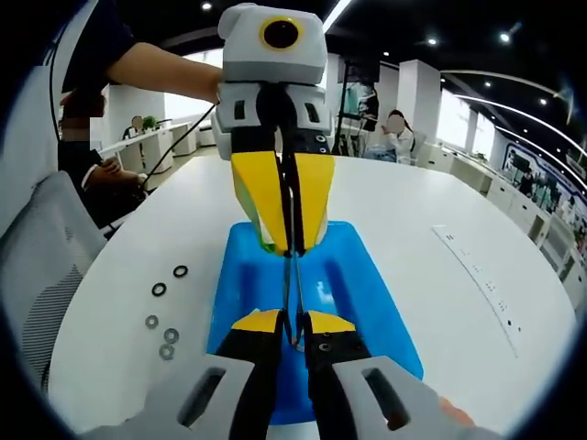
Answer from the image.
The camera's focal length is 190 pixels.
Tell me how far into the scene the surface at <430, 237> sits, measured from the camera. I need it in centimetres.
About 27.1 centimetres.

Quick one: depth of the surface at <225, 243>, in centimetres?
Maybe 23.7 centimetres.

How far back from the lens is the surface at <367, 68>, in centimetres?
The surface at <367, 68> sits about 118.2 centimetres away.

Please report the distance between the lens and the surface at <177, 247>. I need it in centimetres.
22.3 centimetres from the camera.

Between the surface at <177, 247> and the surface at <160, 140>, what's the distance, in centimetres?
About 334.1 centimetres apart.

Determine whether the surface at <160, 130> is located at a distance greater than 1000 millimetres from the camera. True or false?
true

